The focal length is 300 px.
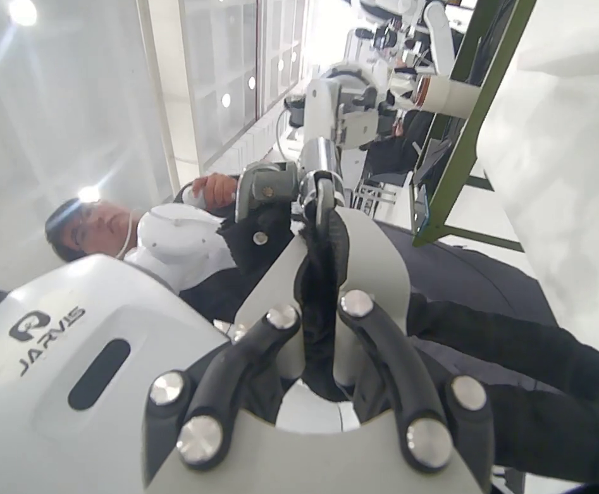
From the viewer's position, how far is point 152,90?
4791 mm

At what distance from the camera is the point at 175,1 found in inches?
160.82

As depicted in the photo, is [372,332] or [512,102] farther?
[512,102]

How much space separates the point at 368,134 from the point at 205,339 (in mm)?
294

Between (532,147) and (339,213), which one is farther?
(532,147)

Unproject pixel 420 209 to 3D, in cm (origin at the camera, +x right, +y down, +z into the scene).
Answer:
(33.3, -10.2, 81.2)

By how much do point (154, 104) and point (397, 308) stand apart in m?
5.861

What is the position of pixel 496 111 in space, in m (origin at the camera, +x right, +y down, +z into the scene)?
(0.313, -0.214, 0.446)

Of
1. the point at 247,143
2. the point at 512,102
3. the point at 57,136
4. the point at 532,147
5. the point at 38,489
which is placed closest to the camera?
the point at 38,489

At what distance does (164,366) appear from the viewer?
32.3 centimetres

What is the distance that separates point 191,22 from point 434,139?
5.400 m

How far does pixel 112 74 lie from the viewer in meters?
4.179

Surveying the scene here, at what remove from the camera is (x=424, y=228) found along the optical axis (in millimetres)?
753

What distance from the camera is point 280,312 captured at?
85mm

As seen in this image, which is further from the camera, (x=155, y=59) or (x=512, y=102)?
(x=155, y=59)

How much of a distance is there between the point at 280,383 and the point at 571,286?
285mm

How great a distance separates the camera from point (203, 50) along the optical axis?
5.071 m

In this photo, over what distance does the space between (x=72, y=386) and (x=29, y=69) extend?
467.9 cm

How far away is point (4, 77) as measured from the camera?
3115 millimetres

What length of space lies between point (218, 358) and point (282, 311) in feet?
0.066

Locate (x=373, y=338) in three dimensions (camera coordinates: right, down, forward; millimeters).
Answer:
(18, 23, 75)

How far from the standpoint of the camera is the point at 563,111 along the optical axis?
0.943 feet

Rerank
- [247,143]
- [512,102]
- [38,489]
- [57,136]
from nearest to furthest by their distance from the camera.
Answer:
[38,489]
[512,102]
[57,136]
[247,143]
